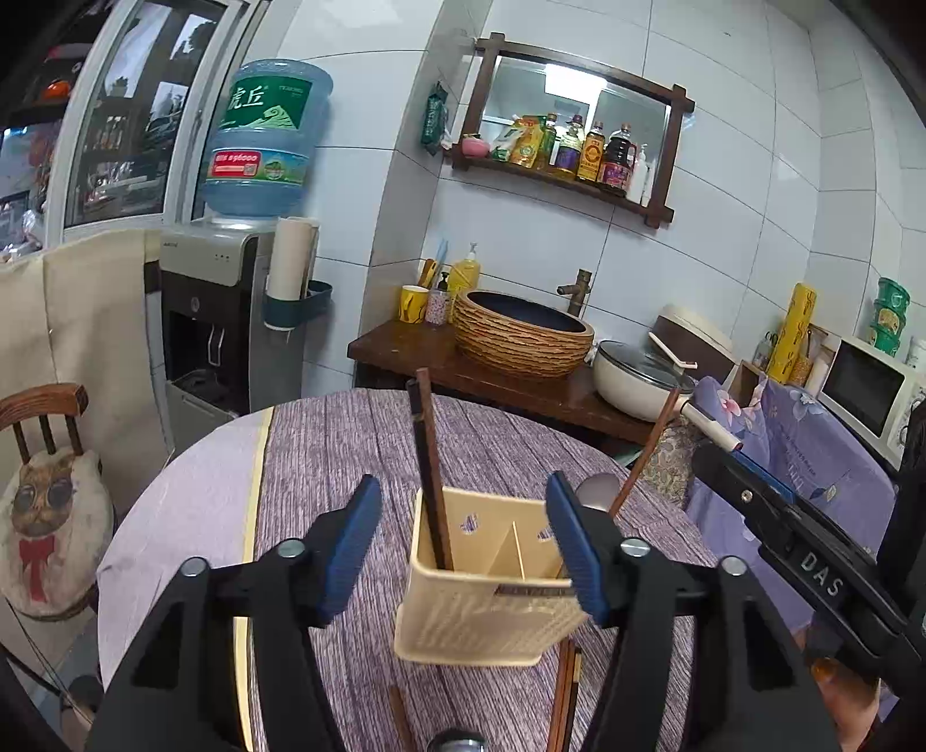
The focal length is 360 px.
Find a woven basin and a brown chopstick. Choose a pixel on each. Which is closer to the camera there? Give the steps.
Woven basin: at (515, 335), depth ≈ 77.0 cm
Brown chopstick: at (419, 387), depth ≈ 20.2 cm
Depths: 20.2 < 77.0
Closer to the camera: brown chopstick
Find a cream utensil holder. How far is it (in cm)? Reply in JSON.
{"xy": [503, 607], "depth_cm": 18.3}
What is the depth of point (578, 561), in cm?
8.2
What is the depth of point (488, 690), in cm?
21.3
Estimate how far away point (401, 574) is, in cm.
30.9
